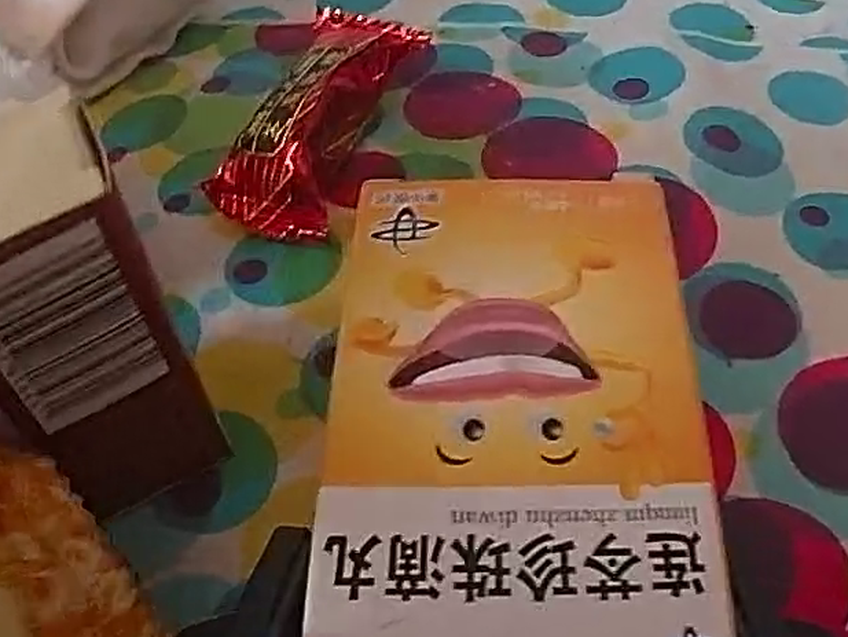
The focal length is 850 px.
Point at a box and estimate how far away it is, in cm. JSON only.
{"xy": [514, 533], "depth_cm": 10.0}
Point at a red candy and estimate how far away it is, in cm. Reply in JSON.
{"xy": [270, 186], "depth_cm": 16.6}
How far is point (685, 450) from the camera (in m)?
0.11
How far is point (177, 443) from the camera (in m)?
0.13
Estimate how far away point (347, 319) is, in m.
0.12
